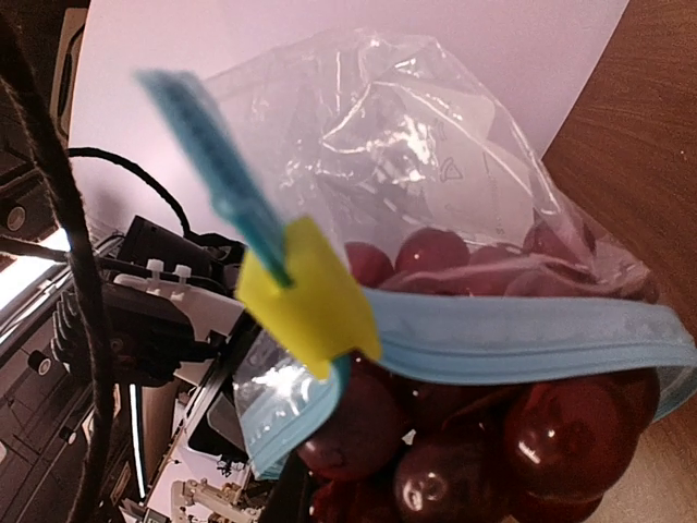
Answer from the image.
Question: Estimate how far from the lens the surface at column 542, row 437 is.
Options: 43.8 centimeters | 12.1 centimeters | 6.3 centimeters | 23.0 centimeters
Answer: 6.3 centimeters

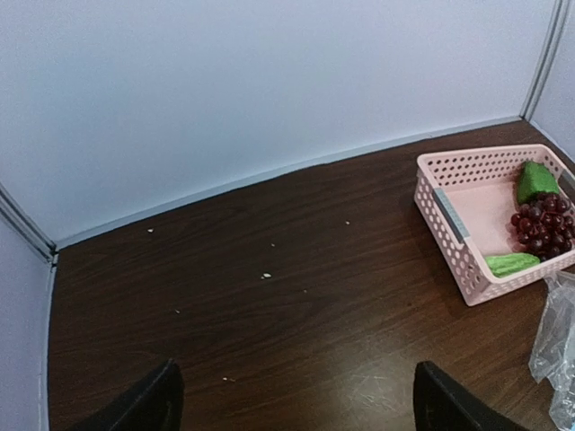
Question: Estimate how far from the lens the surface at column 260, row 71 is.
Options: 20.7 centimeters | 10.8 centimeters | 39.6 centimeters
Answer: 39.6 centimeters

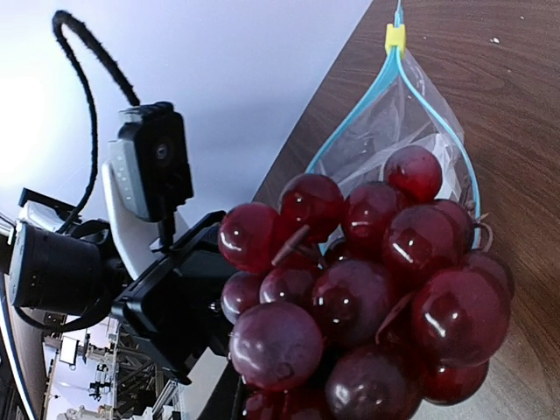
Question: Estimate how far from the lens the surface at column 117, row 360 is.
Options: 281.4 centimeters | 188.8 centimeters | 126.6 centimeters | 84.9 centimeters
Answer: 281.4 centimeters

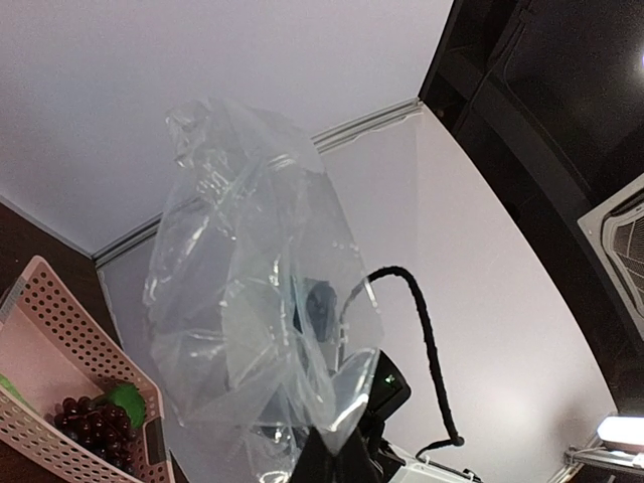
Question: Estimate how far from the lens the surface at column 556, row 247 is.
Options: 151.3 centimeters | 213.2 centimeters | 76.2 centimeters | 107.4 centimeters
Answer: 213.2 centimeters

